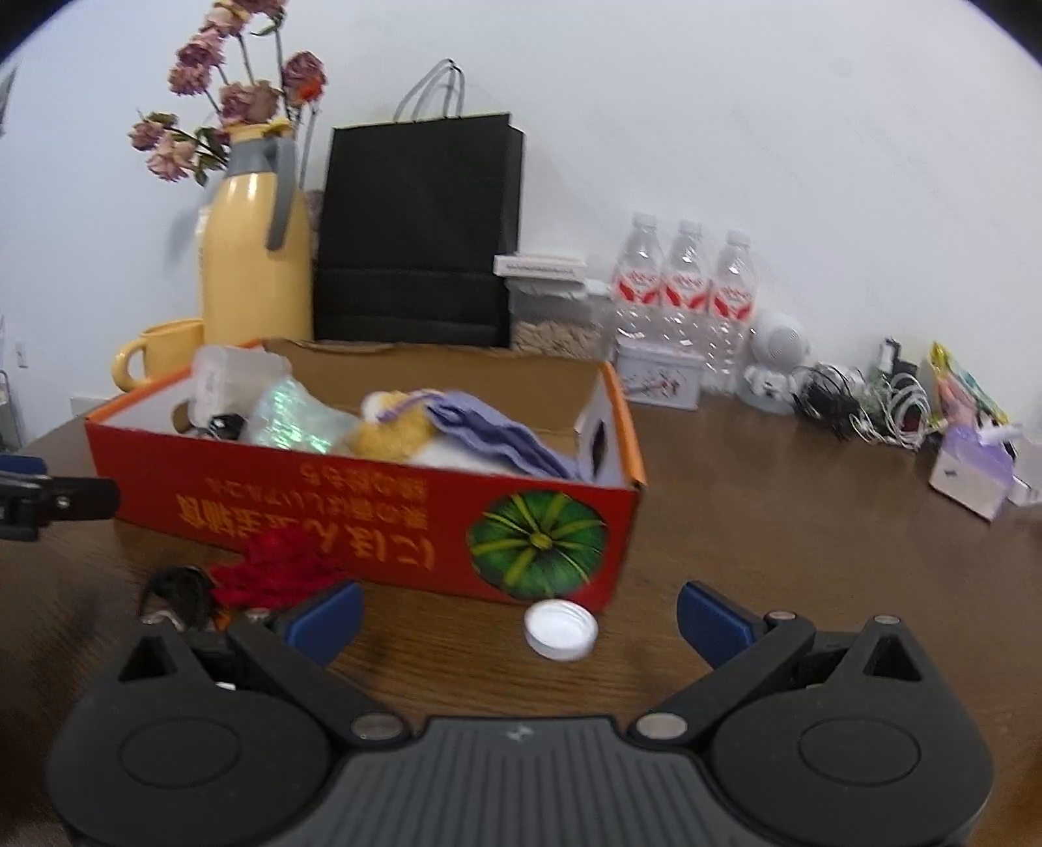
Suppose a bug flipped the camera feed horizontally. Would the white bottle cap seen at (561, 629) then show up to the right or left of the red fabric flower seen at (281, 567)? Left.
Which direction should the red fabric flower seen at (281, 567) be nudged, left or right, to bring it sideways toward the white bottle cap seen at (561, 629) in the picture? Right.
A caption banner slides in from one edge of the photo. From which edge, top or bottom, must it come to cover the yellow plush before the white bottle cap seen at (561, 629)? Top.
